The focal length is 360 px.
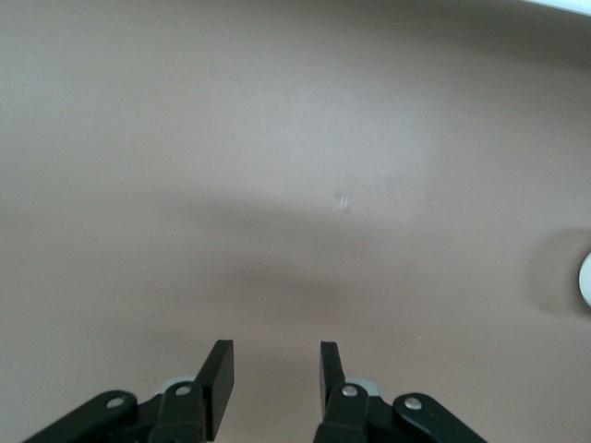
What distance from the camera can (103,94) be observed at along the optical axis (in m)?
0.435

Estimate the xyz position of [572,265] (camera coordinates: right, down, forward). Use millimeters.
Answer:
(350, 51, 452)

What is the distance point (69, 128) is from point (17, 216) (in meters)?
0.137

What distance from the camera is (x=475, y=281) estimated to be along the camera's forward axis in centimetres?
46.0

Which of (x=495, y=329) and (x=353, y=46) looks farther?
(x=495, y=329)

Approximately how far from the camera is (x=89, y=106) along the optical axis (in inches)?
17.23

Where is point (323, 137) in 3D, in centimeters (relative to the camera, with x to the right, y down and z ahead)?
(3.1, -10.8, 43.7)

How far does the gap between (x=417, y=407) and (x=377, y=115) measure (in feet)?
1.239

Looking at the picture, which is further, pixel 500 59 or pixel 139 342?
pixel 139 342

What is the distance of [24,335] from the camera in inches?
18.93

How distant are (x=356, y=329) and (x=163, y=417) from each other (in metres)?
0.400

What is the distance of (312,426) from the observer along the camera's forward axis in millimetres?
487

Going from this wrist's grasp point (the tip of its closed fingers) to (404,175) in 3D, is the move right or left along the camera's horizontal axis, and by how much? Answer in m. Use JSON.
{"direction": "right", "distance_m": 0.140}

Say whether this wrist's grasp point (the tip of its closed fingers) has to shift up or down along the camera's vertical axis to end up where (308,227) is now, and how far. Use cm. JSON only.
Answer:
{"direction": "up", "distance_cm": 6.0}

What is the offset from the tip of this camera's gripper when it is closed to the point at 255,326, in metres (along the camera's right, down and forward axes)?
(-0.047, 0.071, 0.310)

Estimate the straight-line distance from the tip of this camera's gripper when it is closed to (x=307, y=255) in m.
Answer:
0.299

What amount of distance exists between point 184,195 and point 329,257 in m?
0.202

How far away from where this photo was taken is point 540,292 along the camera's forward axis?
46.0 centimetres

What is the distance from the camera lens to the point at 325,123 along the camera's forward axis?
0.434 metres

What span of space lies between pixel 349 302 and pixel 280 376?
5.42 inches

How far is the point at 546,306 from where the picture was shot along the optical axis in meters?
0.463

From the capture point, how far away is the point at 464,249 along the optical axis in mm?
454

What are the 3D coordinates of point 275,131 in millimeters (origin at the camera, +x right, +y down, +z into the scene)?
(-28, -115, 438)

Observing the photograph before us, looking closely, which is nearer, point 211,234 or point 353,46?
point 353,46

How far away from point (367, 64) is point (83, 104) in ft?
1.143
